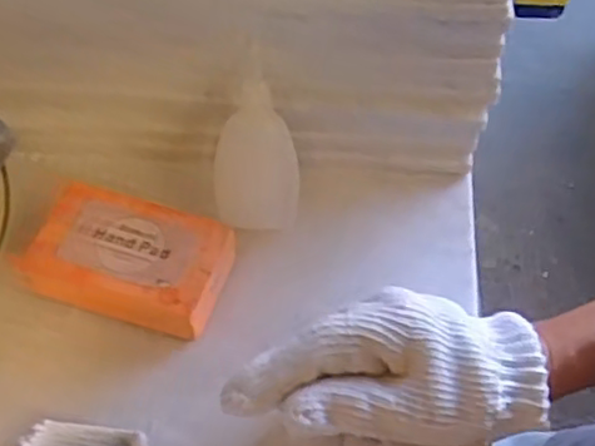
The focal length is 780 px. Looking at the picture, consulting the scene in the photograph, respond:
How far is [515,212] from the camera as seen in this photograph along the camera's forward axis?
1.356m

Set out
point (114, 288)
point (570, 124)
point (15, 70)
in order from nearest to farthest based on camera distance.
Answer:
point (114, 288), point (15, 70), point (570, 124)

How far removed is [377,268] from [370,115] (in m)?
0.089

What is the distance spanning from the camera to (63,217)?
0.430m

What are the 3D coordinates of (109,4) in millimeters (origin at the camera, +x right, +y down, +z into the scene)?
(-91, -107, 418)

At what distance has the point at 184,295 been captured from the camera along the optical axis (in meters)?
0.403

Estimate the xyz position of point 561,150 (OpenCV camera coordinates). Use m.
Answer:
(0.485, -0.130, 1.396)

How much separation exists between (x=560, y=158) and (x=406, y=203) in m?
1.008

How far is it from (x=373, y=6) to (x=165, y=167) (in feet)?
0.548

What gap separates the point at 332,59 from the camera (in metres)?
0.436

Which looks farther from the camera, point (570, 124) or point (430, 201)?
point (570, 124)

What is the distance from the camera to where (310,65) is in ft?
1.441

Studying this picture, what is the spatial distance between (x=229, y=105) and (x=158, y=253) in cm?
10.0

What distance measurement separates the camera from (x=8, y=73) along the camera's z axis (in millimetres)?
460

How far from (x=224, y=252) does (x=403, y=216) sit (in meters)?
0.115

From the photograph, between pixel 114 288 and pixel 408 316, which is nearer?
pixel 408 316

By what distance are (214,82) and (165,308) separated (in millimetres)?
132

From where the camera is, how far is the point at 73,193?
43.8cm

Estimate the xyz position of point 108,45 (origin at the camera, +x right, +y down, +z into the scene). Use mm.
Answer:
(-97, -91, 438)

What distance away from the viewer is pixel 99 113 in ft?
1.568

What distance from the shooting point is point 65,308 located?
0.432m

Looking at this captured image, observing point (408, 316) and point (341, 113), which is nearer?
point (408, 316)

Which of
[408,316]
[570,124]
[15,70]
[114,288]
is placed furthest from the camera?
[570,124]
